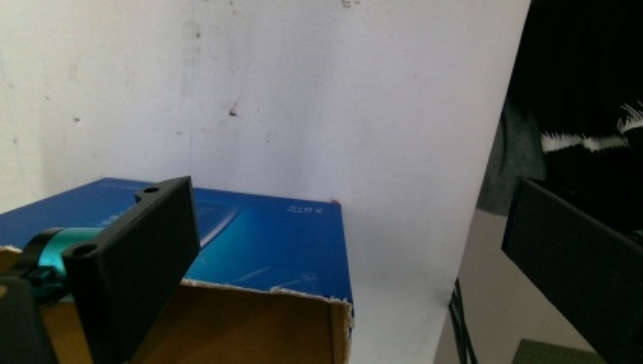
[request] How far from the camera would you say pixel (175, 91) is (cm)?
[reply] The depth is 31.6 cm.
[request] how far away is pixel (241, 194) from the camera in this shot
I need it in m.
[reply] The camera is 0.337 m from pixel (241, 194).
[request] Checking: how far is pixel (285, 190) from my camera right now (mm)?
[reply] Its depth is about 342 mm.
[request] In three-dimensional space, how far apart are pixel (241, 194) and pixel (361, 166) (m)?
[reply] 0.125 m or so.
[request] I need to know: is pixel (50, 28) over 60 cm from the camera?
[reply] no
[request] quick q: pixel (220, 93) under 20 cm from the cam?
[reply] no
